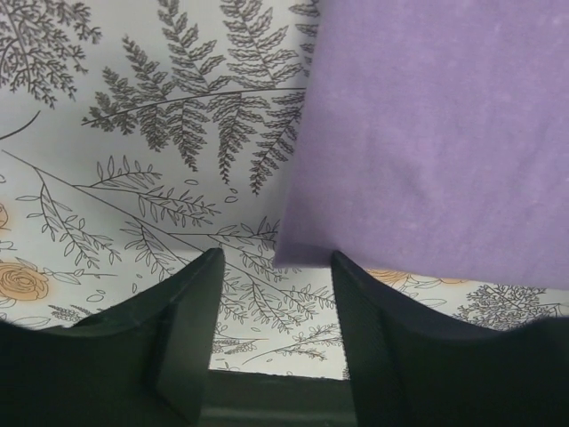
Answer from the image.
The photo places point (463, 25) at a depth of 4.1 inches.
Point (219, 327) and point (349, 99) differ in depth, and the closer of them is point (349, 99).
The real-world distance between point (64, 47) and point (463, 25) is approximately 4.8 inches.
